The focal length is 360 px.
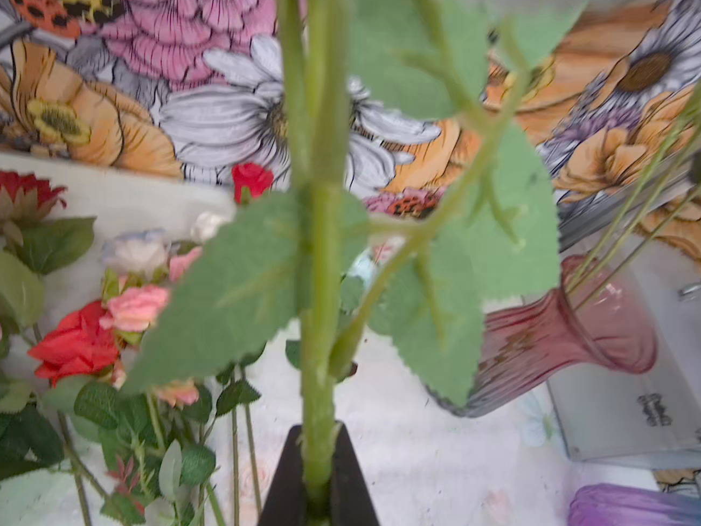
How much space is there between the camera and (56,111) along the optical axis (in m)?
0.370

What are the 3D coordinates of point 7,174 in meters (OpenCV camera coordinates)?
(-0.315, -0.076, 0.303)

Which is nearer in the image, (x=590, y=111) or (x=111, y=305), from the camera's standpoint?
(x=111, y=305)

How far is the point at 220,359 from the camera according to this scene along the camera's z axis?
64 millimetres

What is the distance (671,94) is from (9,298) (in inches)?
30.60

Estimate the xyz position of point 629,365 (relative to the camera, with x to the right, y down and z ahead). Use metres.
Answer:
(0.222, 0.076, 0.316)

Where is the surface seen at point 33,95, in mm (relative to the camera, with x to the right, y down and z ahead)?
(-338, -166, 349)

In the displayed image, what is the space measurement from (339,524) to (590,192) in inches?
29.36

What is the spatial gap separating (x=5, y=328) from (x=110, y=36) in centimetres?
26.7

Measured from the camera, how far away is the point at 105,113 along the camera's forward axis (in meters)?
0.381

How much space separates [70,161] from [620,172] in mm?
822

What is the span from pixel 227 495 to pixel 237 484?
0.012 m

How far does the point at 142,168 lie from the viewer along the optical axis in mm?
458

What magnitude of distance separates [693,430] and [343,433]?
0.488 m

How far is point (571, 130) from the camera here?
1.706 ft

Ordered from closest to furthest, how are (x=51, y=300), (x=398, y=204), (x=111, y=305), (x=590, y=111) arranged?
(x=111, y=305) < (x=51, y=300) < (x=590, y=111) < (x=398, y=204)

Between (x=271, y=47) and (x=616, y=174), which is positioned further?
(x=616, y=174)

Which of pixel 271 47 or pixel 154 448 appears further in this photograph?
pixel 271 47

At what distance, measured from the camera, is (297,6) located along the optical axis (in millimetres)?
59

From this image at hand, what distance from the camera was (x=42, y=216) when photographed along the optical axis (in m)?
0.345

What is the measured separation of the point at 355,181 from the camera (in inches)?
21.37

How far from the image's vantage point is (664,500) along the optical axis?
1.349 feet

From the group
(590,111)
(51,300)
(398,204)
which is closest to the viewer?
(51,300)
